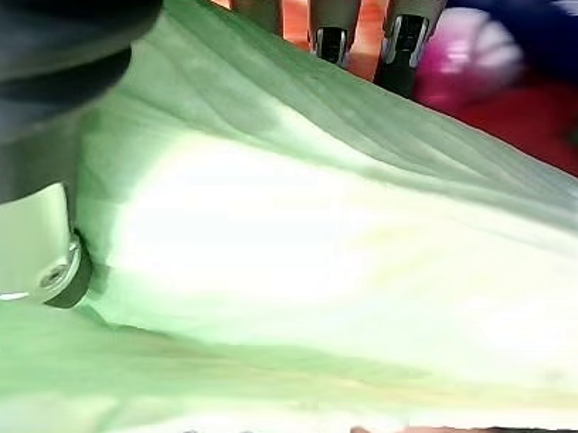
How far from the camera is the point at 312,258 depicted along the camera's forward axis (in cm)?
9.8

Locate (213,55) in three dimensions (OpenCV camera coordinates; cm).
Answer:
(-1.5, -3.3, 9.1)

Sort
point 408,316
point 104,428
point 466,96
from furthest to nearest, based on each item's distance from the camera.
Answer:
point 466,96
point 408,316
point 104,428

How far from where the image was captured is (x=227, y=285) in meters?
0.098

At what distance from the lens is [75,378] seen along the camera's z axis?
8.8 cm

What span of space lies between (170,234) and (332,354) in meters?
0.049

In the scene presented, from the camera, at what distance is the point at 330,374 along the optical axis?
11.0 cm

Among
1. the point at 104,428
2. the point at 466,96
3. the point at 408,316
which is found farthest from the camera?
the point at 466,96

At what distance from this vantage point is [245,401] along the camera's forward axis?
0.098 metres

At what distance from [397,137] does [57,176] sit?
0.232 feet

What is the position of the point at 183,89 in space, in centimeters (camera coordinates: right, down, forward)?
(-2.1, -2.5, 8.8)

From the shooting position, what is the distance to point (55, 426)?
8.0 cm

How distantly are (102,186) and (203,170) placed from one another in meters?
0.020

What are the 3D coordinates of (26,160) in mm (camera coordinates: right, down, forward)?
(-37, -8, 64)

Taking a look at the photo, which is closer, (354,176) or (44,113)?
(44,113)

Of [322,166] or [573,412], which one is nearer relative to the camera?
[322,166]

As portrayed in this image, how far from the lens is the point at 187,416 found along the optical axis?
0.302 feet

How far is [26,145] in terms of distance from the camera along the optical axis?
62 mm

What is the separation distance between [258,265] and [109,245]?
0.100 feet

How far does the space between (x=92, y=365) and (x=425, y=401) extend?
0.261ft

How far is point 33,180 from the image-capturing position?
0.068m

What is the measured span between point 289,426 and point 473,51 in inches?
9.34

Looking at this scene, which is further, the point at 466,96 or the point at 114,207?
the point at 466,96
